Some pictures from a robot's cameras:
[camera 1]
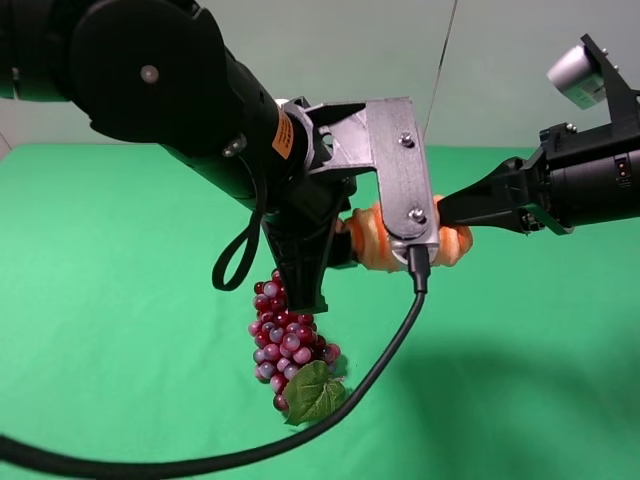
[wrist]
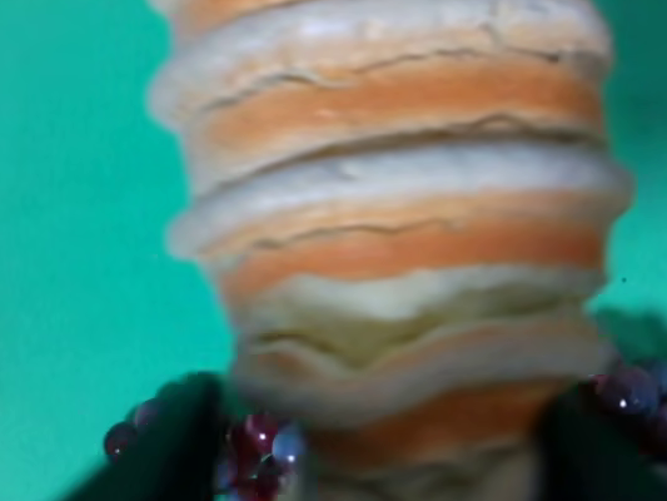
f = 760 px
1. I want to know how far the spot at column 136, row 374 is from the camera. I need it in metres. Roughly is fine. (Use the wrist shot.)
0.35 m
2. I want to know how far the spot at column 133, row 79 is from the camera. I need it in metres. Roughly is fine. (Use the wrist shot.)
0.35 m
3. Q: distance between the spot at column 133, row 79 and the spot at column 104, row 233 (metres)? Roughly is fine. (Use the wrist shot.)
0.07 m
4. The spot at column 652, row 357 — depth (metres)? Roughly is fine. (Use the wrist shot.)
0.26 m
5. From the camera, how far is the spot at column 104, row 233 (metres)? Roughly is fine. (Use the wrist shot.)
0.35 m
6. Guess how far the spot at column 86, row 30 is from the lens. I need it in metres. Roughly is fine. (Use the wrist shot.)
0.36 m
